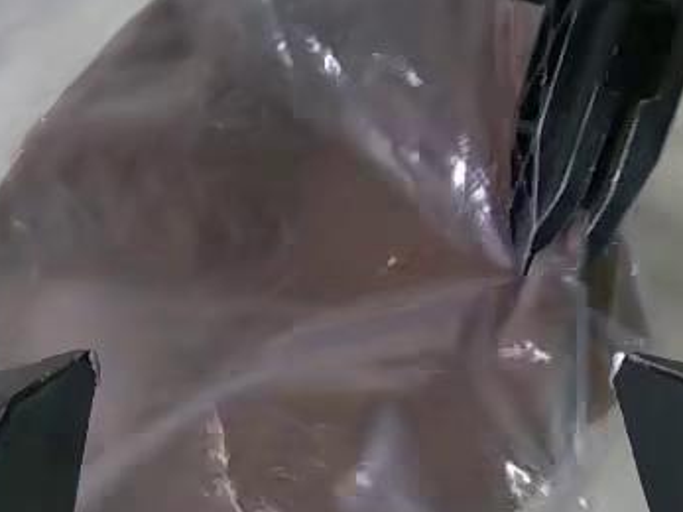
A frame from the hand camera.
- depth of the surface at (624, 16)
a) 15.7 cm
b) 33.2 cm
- a) 15.7 cm
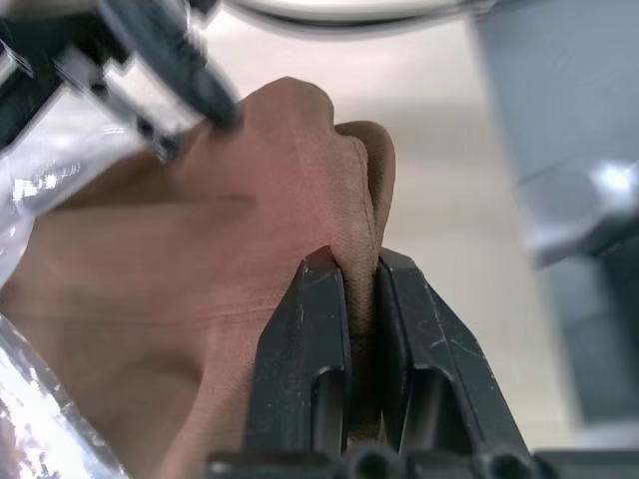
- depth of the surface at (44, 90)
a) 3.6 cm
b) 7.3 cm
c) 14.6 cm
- c) 14.6 cm
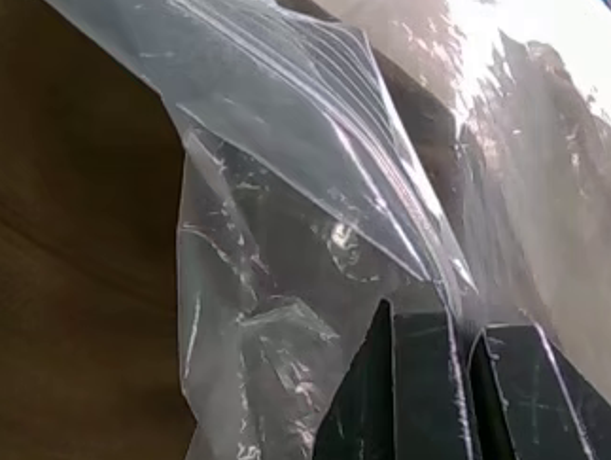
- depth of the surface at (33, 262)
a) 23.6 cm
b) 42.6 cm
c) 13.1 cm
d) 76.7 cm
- c) 13.1 cm
